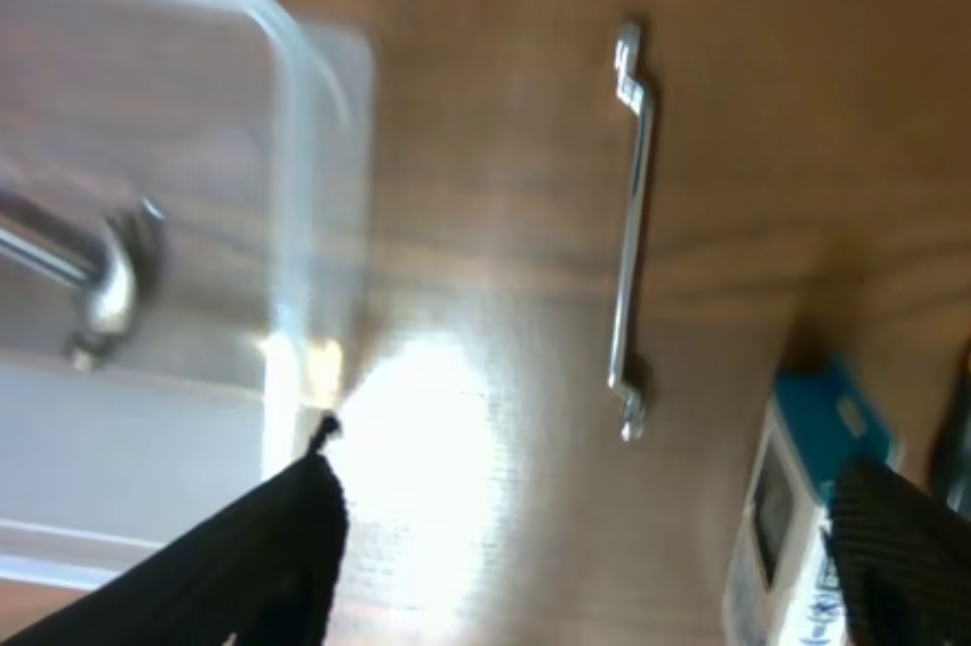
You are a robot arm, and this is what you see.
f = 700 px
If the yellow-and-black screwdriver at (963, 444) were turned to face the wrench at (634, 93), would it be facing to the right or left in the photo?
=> Left.
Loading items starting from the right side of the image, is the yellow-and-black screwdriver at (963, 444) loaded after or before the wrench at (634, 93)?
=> Before.
